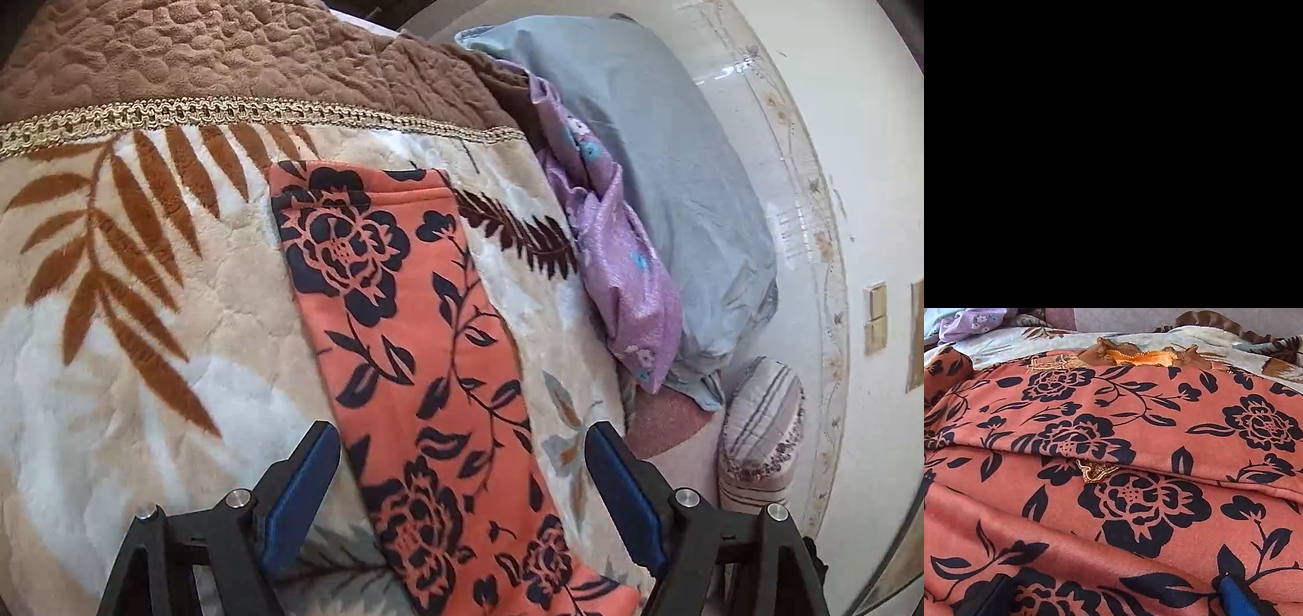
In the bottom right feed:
What distance separates the pink sheet @ (1190, 308) from the camera?
Options: 78.7 centimeters | 40.9 centimeters
40.9 centimeters
What's the depth to point (1003, 577)?
Options: 5.0 centimeters | 9.2 centimeters
9.2 centimeters
need distance the pink sheet @ (1190, 308) to point (1003, 577)
Options: 24.5 centimeters | 52.3 centimeters
52.3 centimeters
